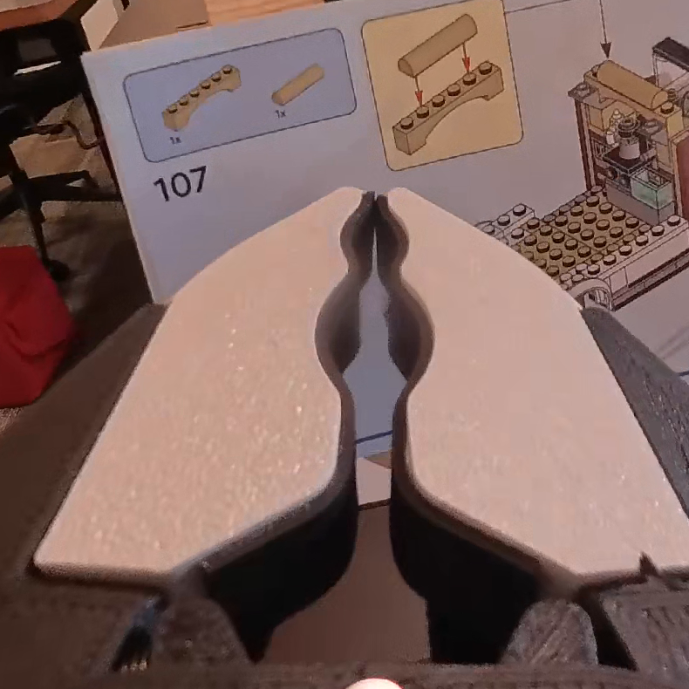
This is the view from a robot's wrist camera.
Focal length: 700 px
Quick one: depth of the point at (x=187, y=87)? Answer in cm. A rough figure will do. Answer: 16
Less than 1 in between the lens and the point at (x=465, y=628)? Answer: no
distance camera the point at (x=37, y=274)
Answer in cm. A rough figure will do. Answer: 177
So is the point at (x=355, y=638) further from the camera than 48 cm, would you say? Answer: no
